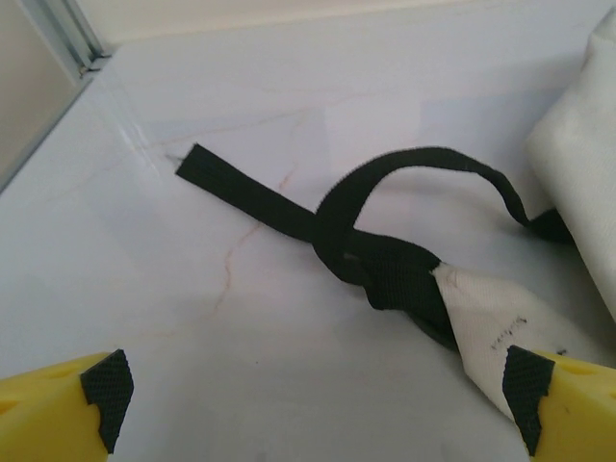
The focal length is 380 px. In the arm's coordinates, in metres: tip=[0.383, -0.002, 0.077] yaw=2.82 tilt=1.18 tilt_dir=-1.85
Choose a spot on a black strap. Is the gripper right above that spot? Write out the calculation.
Black strap: at (392, 267)
Spot straight below the gripper: (333, 433)
Error right in the image: about 0.029 m
Error up in the image: about 0.058 m
Image right, in the arm's axes = (cos(yaw), sin(yaw)) = (cos(2.82), sin(2.82)) = (-0.949, 0.316)
Image up, in the arm's axes = (-sin(yaw), cos(yaw)) = (-0.316, -0.949)
Move = error right * image right + error up * image up = 0.029 * (-0.949, 0.316) + 0.058 * (-0.316, -0.949) = (-0.046, -0.046) m
Target = tip + move = (0.383, -0.002) + (-0.046, -0.046) = (0.337, -0.048) m
Length of the move = sqrt((-0.046)^2 + (-0.046)^2) = 0.065 m
Lined up (within 0.02 m)? 0.065 >= 0.02, so no
